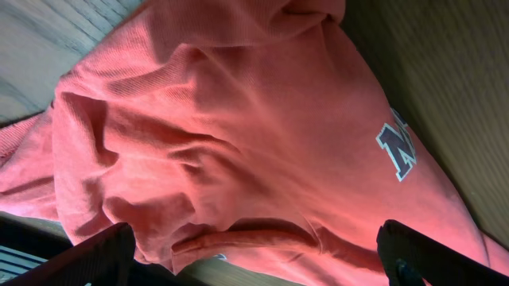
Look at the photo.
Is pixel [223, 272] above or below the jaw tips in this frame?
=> Below
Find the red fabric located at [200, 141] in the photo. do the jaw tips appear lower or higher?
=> Lower
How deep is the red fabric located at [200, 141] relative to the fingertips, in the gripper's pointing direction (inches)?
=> Around 2.5 in
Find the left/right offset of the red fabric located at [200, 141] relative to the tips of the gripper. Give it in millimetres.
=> Left: 31 mm
